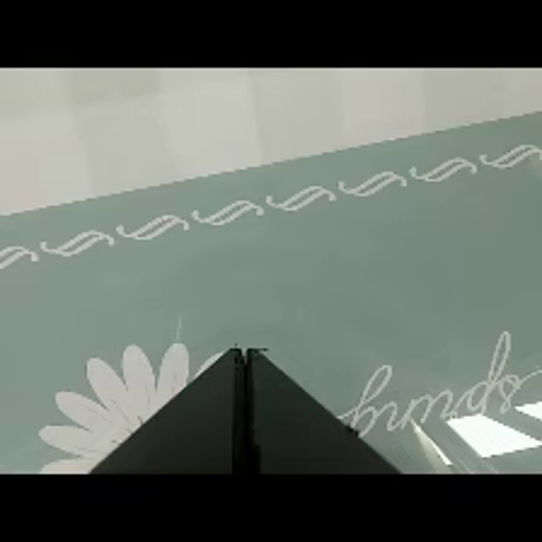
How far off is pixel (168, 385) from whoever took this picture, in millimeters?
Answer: 283
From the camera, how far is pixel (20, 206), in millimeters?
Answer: 258
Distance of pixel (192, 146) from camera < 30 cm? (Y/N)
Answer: Y.
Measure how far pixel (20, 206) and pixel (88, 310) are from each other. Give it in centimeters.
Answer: 5.5
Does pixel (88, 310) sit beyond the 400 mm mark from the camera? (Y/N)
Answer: N.
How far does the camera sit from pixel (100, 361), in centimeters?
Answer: 27.7
